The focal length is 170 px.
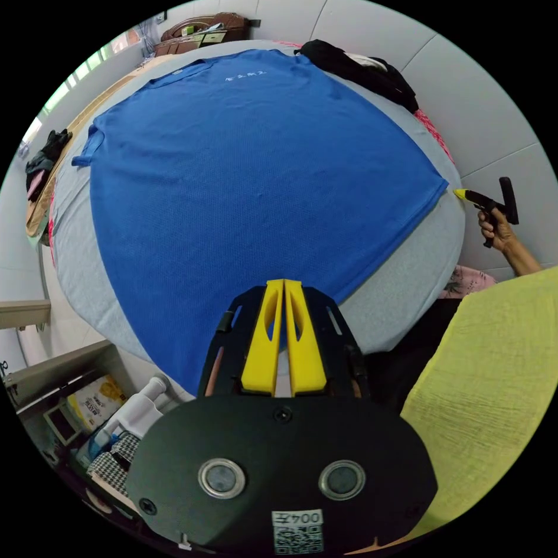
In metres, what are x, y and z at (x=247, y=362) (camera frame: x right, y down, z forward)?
(-0.014, 0.037, 0.067)

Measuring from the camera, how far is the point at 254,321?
0.289ft

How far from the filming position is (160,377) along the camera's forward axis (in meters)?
0.802

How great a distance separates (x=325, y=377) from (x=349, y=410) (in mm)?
19

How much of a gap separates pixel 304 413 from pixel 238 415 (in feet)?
0.072

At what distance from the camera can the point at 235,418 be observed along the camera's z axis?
4.2 centimetres

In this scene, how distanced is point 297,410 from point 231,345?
4.3 centimetres

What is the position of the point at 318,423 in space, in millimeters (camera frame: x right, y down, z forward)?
(13, 47, 41)

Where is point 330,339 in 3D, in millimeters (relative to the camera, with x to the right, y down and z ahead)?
(26, 30, 77)

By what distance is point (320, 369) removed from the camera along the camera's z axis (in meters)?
0.064

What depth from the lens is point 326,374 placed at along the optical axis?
2.44 inches

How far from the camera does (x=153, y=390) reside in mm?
674

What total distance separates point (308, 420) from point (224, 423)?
0.092 feet

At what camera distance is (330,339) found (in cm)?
7.8

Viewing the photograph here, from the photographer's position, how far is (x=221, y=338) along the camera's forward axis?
0.078 metres

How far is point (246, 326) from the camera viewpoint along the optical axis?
0.085 metres
